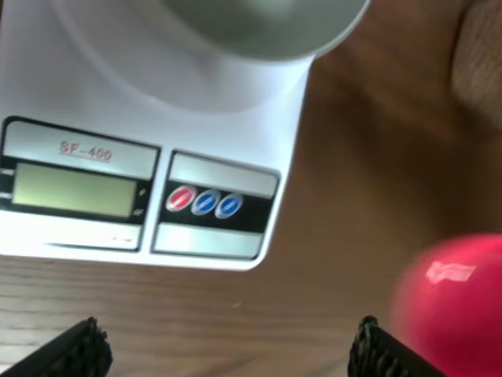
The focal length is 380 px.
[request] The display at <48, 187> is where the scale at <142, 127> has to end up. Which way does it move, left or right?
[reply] left
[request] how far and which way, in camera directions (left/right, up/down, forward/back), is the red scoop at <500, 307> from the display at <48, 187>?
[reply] right by 6.8 inches, down by 1.7 inches and back by 1.7 inches
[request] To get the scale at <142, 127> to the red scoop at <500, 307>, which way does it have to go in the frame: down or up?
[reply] down
